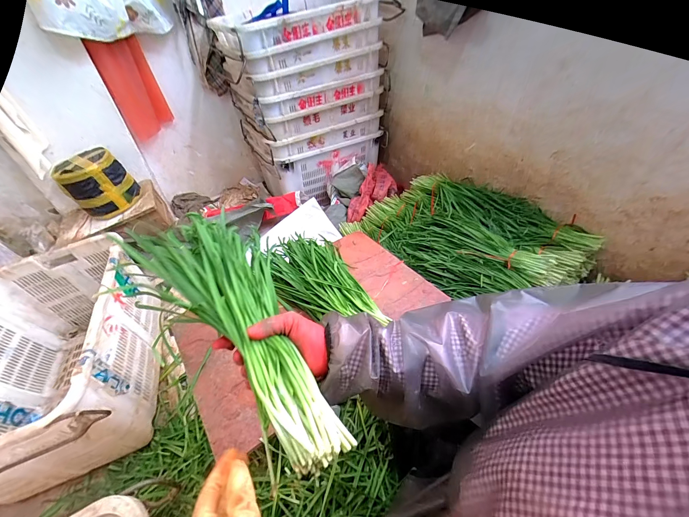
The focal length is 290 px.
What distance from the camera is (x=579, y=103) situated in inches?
37.35

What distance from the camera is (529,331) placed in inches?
13.00

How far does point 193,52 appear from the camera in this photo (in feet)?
4.93

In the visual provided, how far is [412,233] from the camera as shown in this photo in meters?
1.21

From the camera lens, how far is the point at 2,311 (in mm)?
1016

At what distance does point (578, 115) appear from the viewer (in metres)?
0.97

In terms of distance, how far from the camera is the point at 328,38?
4.935ft

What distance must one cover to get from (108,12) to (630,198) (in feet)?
6.57

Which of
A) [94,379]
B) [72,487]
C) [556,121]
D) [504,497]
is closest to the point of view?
[504,497]

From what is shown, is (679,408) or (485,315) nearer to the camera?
(679,408)

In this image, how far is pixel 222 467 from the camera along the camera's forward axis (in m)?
0.30

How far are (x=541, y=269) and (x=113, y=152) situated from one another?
194.8cm

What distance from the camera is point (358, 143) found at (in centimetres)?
171.6

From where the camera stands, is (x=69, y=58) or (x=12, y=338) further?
(x=69, y=58)

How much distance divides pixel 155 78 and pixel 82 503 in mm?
1735

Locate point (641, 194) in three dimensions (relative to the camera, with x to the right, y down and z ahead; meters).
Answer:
(0.921, -0.199, 0.899)

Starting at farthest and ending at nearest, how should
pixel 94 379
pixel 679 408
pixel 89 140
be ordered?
pixel 89 140
pixel 94 379
pixel 679 408

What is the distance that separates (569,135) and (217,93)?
1.72m

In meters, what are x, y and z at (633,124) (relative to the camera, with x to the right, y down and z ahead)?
(0.879, -0.407, 0.881)

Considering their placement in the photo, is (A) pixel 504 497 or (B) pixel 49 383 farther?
(B) pixel 49 383

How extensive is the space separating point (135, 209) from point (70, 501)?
41.50 inches

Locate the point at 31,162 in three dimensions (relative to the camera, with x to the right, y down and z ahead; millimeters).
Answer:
(-1283, -392, 1189)

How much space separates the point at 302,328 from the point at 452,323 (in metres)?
0.20
